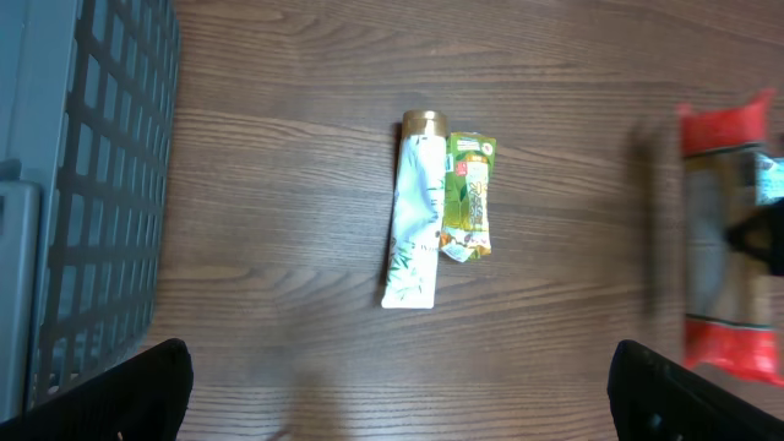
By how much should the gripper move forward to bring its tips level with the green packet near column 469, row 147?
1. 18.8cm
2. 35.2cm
2. 35.2cm
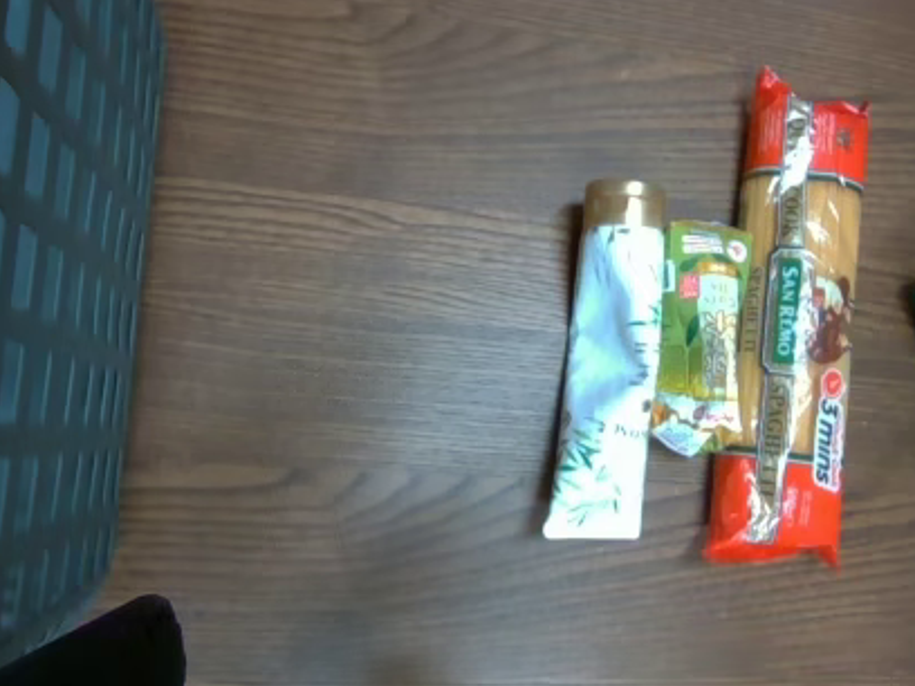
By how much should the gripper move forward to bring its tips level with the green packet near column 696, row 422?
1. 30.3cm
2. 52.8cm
1. 30.3cm
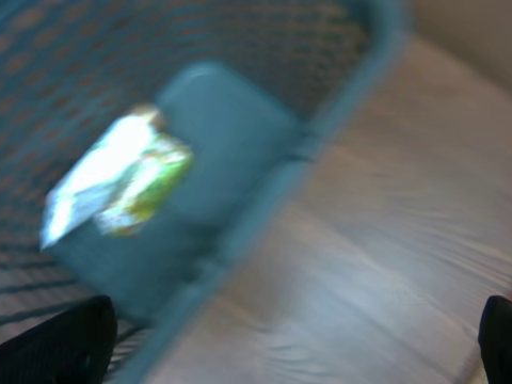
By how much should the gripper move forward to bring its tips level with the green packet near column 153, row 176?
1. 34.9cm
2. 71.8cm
1. 34.9cm
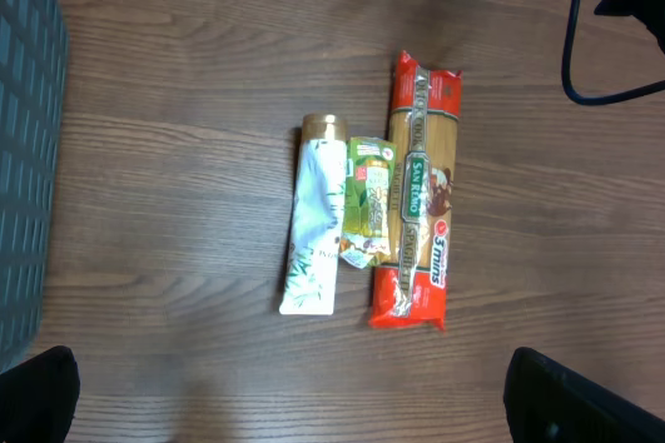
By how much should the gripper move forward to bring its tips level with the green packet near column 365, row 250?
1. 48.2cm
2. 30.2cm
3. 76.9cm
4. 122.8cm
2. 30.2cm
